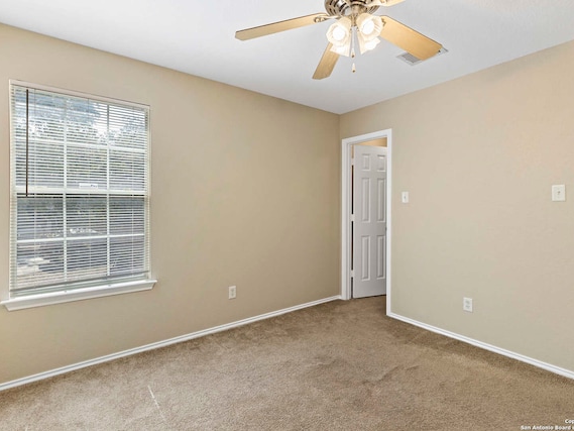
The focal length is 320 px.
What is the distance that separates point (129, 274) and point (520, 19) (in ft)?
10.9

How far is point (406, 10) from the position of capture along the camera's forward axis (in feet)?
6.43

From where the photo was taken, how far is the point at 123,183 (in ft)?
8.60

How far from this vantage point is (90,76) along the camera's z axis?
245 cm

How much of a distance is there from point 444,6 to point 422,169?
1.63 meters

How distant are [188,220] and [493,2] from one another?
2696 millimetres

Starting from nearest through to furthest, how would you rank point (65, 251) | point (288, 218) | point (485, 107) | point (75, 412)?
point (75, 412), point (65, 251), point (485, 107), point (288, 218)

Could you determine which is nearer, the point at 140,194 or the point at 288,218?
the point at 140,194

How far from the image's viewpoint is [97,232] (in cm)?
251

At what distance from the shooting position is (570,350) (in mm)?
2351

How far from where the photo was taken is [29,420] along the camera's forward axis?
1.86m

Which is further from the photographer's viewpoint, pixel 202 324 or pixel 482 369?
pixel 202 324

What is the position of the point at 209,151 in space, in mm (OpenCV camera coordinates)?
(-743, -608, 3086)

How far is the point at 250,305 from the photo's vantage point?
3.42 meters

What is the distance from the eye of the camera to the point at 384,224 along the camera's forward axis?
14.7 ft

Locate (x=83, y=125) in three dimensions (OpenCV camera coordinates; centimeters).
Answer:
(-153, -68, 242)

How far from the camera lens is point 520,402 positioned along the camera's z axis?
2049 millimetres

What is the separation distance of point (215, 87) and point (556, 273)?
323 cm

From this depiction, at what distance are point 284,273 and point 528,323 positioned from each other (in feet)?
7.37

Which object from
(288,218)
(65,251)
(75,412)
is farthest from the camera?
(288,218)

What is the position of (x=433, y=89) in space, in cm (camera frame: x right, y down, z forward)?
(143, -123, 318)

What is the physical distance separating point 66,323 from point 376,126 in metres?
3.49
